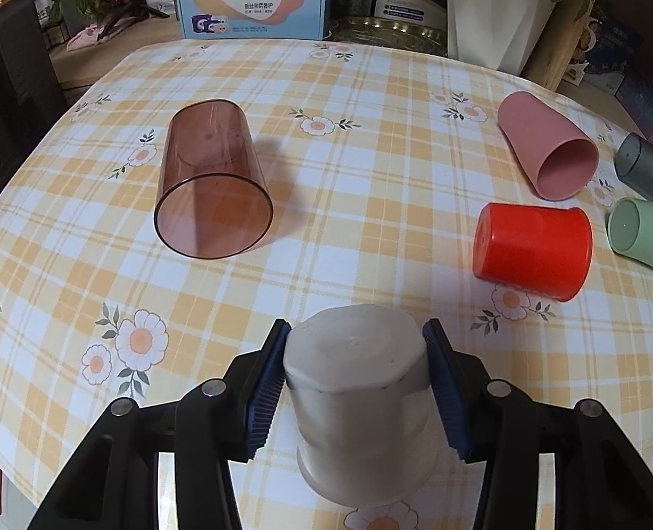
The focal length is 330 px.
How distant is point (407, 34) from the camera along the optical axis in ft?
1.587

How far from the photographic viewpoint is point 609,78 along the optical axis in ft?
1.513

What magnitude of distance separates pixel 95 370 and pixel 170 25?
29.09 inches

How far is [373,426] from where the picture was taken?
90mm

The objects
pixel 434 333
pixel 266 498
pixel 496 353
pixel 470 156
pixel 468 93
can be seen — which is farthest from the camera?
pixel 468 93

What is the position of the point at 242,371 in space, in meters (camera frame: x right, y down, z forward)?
(-0.024, 0.031, 0.090)

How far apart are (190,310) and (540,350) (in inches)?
8.84

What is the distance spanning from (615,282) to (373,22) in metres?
0.599

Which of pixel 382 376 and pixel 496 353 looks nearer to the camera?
pixel 382 376

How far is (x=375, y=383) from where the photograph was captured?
0.088m

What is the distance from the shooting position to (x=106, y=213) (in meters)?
0.223

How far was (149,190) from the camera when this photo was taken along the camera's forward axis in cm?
23.6

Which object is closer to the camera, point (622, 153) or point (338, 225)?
point (338, 225)

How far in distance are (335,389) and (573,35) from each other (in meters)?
0.495

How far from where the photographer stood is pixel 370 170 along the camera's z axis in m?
0.251

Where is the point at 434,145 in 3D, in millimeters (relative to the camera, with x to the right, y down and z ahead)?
(97, -108, 273)

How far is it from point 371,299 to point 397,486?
4.56 inches

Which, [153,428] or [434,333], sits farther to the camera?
[434,333]

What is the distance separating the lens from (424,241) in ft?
0.717

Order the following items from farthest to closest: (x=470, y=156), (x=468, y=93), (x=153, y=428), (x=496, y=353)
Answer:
(x=468, y=93) → (x=470, y=156) → (x=496, y=353) → (x=153, y=428)

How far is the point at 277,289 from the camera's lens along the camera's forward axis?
0.197 meters

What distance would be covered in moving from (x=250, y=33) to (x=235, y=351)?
1.726ft

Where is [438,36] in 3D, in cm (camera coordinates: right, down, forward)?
(20.7, -43.9, 49.0)
